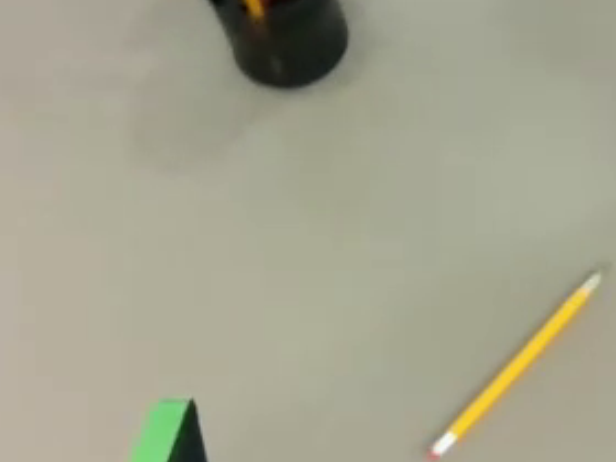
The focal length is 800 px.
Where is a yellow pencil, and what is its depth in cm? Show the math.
Location: (588, 287)
Edges: (431, 459), (604, 271)
Apparent span = √((604 - 431)² + (459 - 271)²) = 255 px
True span ≈ 15.4 cm
Distance = focal length × true span / apparent span = 800 × 15.4 / 255 = 48.3 cm
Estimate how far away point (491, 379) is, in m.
0.465
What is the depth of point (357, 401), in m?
0.464
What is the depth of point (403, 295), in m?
0.484
